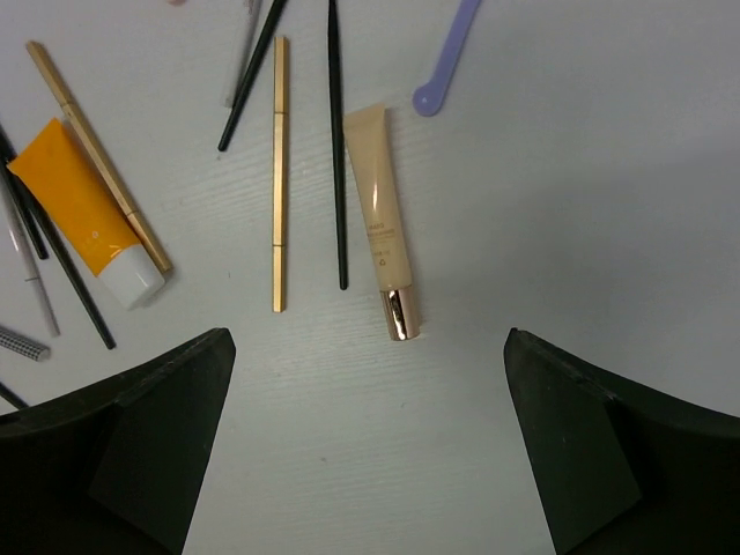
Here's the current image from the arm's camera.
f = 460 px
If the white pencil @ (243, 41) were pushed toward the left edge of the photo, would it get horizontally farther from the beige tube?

yes

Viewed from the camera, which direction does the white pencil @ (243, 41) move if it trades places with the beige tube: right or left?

right

